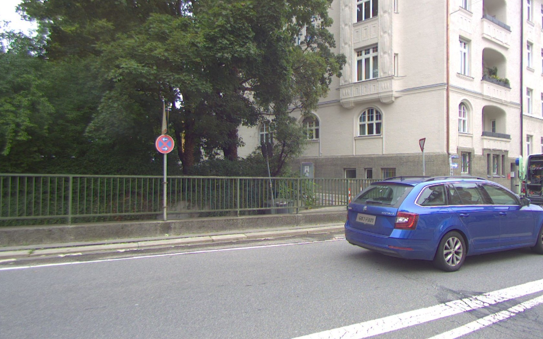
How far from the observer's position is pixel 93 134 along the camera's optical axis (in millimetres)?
12368

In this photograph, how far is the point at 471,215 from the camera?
5.10m

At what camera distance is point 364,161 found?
21.4m

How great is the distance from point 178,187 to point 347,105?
13396 mm

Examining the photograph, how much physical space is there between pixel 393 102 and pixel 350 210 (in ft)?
56.0

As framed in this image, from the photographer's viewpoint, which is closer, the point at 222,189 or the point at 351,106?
the point at 222,189

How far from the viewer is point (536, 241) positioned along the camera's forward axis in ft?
19.3

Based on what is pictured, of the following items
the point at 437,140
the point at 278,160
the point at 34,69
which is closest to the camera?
the point at 34,69

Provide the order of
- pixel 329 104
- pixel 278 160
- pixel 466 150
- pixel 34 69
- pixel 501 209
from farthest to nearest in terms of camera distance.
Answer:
pixel 329 104 > pixel 466 150 > pixel 278 160 > pixel 34 69 > pixel 501 209

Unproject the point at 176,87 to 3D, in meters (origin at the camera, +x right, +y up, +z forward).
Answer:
(-2.61, 2.18, 8.85)

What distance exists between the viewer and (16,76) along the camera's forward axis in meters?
10.2

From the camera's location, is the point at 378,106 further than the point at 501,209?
Yes

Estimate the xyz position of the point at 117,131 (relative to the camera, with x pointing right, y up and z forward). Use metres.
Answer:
(-5.69, 1.36, 12.04)

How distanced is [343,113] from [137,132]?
14.6m

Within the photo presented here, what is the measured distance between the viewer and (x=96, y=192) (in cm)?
1239

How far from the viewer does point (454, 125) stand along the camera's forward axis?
18913 millimetres

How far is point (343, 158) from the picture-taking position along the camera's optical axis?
73.7 feet

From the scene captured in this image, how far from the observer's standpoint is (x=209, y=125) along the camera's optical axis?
11892mm

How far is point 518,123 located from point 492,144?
4.53 meters

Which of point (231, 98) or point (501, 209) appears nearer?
point (501, 209)

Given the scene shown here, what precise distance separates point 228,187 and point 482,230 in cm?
1109

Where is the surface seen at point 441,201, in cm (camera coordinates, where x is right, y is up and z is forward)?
(336, -60, 610)

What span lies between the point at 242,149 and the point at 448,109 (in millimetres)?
17283
